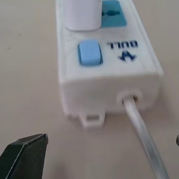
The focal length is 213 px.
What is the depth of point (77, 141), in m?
0.130
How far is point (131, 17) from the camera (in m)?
0.150
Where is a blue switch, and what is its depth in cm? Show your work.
Location: (89, 51)
Opposite edges: (78, 55), (101, 51)
Size in the image = sqrt((101 - 78)**2 + (55 - 51)**2) = 23 px
Real size ~ 1.3 cm
Depth = focal length * real size / size in the image = 213 * 1.3 / 23 = 12.0 cm
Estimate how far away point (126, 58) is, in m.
0.124
